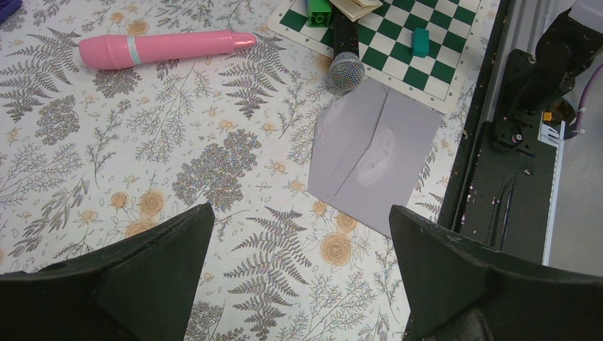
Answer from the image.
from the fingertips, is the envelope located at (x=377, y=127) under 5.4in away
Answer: No.
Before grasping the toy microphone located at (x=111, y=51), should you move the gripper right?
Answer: No.
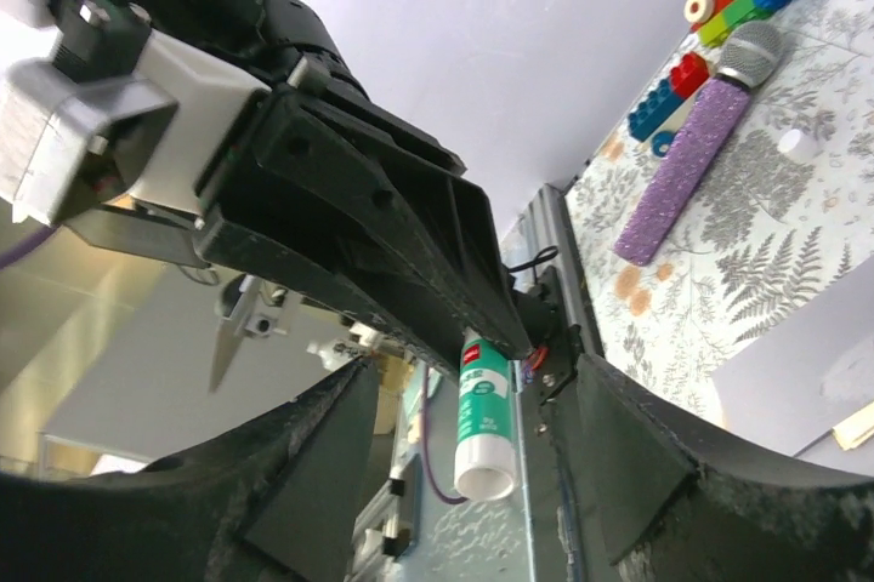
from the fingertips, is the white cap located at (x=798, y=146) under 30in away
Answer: Yes.
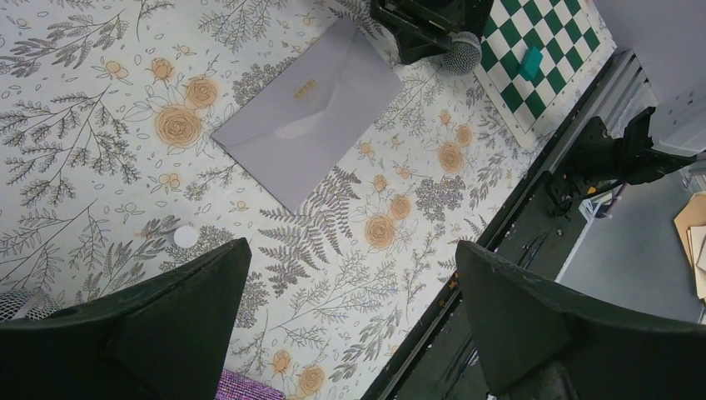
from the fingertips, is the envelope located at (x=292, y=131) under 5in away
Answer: No.
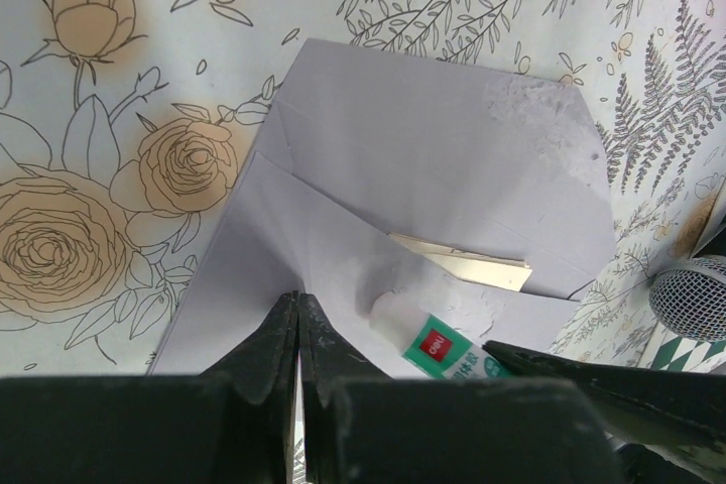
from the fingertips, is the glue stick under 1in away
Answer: No.
